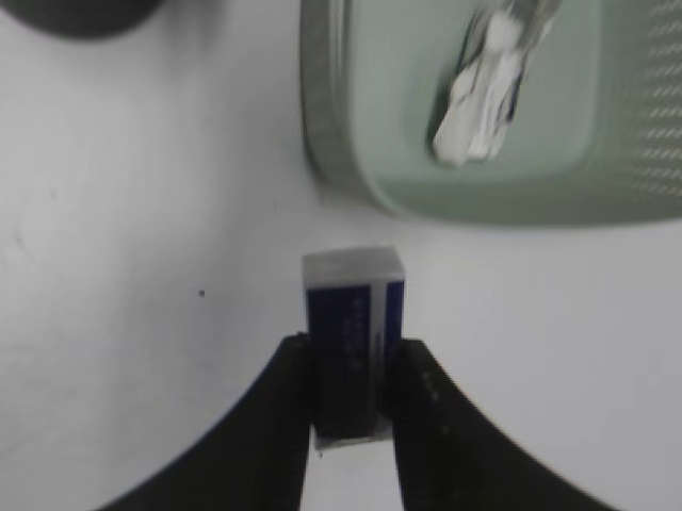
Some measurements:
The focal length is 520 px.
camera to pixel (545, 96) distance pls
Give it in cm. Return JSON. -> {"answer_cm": 29.5}
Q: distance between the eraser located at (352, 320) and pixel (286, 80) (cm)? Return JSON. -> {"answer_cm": 16.8}
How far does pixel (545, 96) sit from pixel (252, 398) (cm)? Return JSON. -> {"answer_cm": 26.4}
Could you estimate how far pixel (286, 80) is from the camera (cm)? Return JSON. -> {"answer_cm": 24.4}
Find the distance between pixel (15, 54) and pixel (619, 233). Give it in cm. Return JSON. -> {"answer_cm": 33.3}
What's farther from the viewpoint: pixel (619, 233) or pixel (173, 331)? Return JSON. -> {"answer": "pixel (619, 233)"}
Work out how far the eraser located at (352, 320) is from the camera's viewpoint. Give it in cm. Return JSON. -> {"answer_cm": 10.5}
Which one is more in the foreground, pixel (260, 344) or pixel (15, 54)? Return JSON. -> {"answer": "pixel (15, 54)"}
